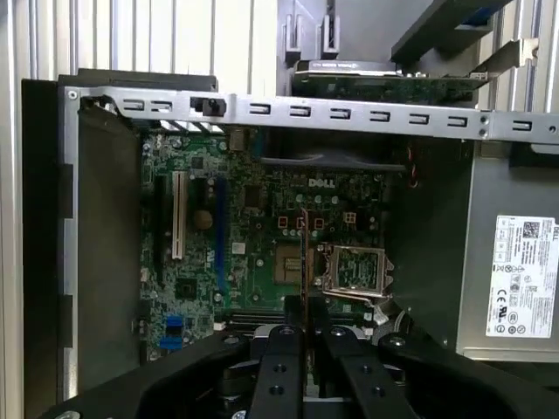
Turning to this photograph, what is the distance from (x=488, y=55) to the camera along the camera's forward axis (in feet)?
1.17

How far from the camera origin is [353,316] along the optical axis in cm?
36.2

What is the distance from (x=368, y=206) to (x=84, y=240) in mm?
255

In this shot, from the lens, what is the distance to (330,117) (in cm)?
19.0

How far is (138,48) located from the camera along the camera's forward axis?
345 millimetres

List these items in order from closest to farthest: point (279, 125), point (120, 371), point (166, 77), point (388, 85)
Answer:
point (279, 125), point (166, 77), point (388, 85), point (120, 371)

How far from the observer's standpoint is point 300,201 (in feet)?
1.13

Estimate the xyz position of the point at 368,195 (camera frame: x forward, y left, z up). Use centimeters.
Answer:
(35.2, -8.9, 1.9)

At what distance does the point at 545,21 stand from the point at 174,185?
1.371ft

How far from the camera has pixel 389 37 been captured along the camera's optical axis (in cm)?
34.4

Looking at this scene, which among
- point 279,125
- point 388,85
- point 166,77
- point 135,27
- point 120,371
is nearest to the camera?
point 279,125

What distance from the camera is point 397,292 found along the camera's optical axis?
1.057ft

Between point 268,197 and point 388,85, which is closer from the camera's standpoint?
point 388,85

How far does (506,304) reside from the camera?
217 mm

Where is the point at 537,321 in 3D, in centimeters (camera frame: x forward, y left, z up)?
(21.9, -16.5, -6.9)

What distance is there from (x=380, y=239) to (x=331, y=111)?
7.94 inches

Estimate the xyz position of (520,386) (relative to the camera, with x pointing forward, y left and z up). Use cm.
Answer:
(8.5, -6.0, -4.3)

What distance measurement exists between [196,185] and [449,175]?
0.23 m

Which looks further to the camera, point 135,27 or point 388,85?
point 135,27

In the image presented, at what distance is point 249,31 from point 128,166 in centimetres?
18.0

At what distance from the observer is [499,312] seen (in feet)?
0.71

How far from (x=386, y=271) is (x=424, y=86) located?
0.17m
